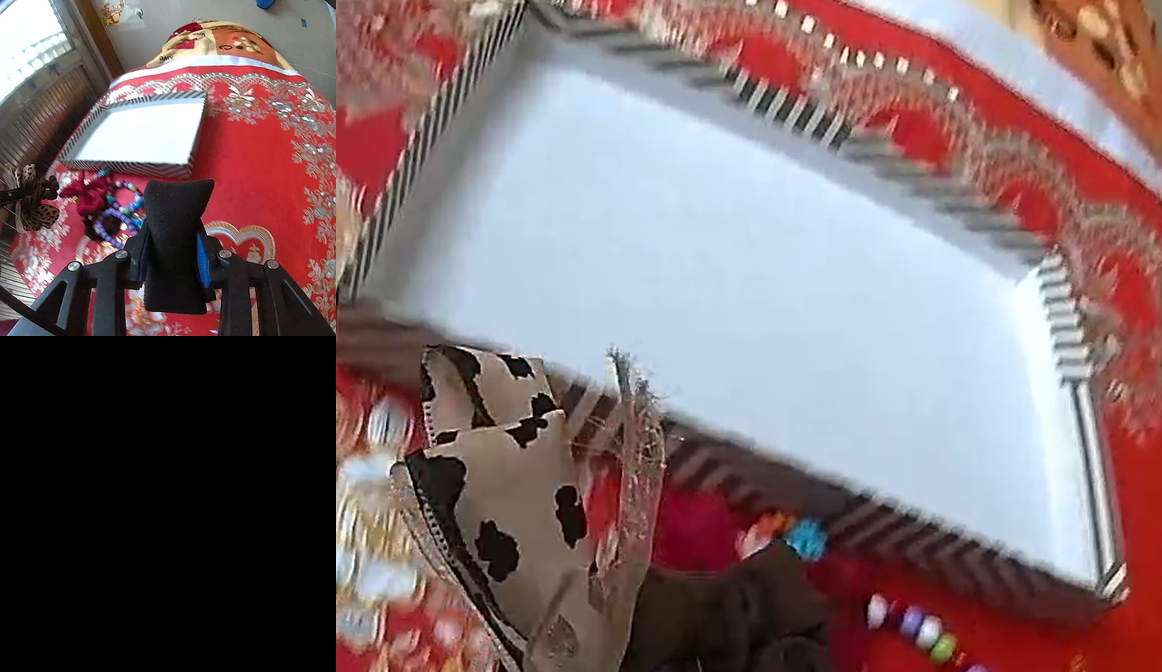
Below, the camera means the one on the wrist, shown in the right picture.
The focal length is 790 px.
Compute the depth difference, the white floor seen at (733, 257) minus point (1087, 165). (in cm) -21.7
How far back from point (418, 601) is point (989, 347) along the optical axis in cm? 21.1
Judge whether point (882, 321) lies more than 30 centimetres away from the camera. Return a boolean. True
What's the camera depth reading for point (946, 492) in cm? 33.4
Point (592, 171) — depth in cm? 35.0
